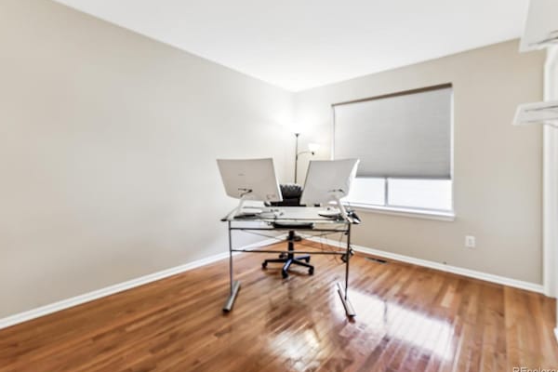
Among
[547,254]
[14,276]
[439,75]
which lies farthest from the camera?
[439,75]

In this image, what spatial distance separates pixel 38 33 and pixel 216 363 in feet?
9.09

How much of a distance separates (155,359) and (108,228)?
53.2 inches

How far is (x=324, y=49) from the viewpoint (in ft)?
9.59

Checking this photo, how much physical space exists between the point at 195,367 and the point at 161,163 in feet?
6.50

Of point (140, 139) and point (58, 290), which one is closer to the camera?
point (58, 290)

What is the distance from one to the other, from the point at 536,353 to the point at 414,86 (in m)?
2.77

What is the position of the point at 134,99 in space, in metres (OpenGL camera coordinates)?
(-1.44, 0.86, -2.59)

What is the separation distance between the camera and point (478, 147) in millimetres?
2856

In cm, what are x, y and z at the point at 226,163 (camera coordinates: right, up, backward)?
(-44, 19, -218)

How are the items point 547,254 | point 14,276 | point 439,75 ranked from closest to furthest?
point 14,276 → point 547,254 → point 439,75

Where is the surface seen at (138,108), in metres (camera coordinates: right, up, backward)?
(-1.42, 0.79, -2.62)

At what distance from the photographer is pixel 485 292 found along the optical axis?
8.42 feet

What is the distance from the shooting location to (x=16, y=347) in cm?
175

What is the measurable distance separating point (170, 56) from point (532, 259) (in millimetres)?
4238

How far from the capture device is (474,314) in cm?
218

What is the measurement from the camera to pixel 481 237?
288 centimetres

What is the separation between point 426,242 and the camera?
127 inches

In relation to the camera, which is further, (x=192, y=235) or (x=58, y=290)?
(x=192, y=235)

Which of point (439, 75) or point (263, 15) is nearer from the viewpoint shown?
point (263, 15)

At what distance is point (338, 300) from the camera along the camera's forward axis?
2397 mm

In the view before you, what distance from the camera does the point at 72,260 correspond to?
2261mm

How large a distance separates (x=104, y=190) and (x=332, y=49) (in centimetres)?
275
